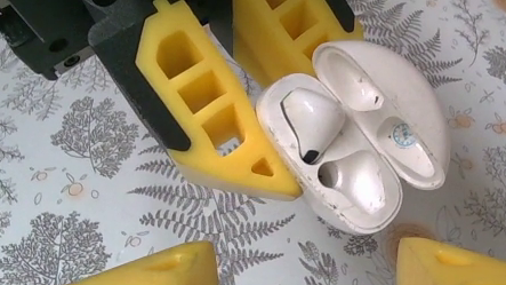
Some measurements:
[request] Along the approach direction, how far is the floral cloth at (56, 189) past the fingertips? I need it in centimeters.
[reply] 17 cm
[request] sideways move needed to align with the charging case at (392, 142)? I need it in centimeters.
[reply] right: 2 cm
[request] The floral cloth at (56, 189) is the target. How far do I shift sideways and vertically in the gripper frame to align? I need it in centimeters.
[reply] left: 16 cm; down: 11 cm
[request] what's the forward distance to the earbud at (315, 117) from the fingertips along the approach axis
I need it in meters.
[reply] 0.03 m
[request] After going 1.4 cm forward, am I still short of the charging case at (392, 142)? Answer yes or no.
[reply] yes
